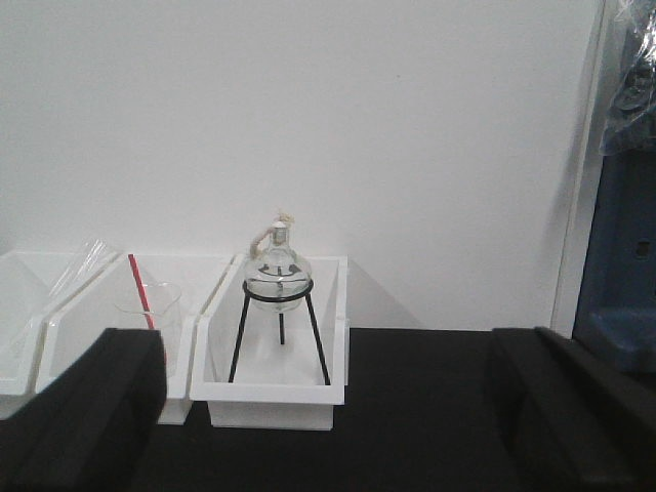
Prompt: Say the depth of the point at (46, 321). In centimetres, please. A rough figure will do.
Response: Depth: 54 cm.

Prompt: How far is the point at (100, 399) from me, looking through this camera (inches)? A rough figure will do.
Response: 3 in or so.

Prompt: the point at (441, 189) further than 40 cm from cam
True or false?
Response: true

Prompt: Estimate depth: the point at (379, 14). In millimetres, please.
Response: That's 594 mm.

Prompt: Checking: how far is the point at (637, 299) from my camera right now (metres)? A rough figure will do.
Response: About 0.67 m from the camera.

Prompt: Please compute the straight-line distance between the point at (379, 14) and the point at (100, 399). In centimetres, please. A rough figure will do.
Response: About 59 cm, straight-line.

